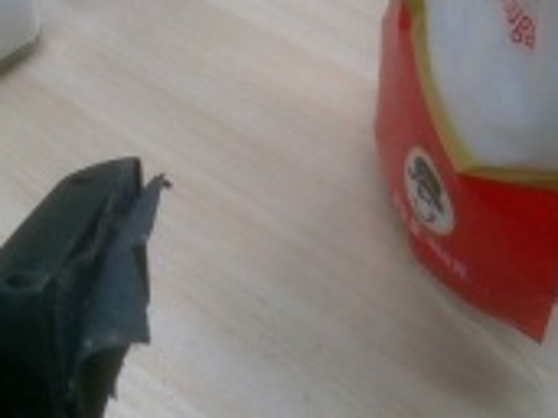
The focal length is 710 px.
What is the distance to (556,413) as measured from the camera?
0.598 feet

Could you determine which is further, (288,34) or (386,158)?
(288,34)

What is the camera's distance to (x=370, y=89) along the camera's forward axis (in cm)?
25.8

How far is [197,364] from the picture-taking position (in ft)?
0.607

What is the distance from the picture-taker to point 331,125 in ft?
0.804

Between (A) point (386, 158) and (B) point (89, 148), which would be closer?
(A) point (386, 158)

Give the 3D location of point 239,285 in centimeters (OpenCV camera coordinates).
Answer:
(-1.1, 2.1, 20.1)

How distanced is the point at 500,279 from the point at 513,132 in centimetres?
4.6

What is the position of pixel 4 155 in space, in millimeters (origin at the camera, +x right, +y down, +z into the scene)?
(-88, -17, 227)

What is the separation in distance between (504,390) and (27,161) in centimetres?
15.7

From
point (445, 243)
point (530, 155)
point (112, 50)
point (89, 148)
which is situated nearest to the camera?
point (530, 155)

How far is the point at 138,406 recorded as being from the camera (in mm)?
177

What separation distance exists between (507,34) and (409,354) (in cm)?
9.0

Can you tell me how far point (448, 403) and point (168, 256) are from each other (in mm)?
86

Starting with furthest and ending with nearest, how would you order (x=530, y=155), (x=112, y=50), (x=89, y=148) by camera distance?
1. (x=112, y=50)
2. (x=89, y=148)
3. (x=530, y=155)

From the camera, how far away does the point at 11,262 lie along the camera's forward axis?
0.248ft

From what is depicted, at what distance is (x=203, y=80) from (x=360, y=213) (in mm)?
80

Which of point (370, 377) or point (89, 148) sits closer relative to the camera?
point (370, 377)

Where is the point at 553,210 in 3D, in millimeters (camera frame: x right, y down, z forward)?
(58, 0, 150)

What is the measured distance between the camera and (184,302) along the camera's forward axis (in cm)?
19.7

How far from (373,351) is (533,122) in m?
0.080

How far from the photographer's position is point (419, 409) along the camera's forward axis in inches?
7.14

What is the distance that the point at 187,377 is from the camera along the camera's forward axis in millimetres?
183
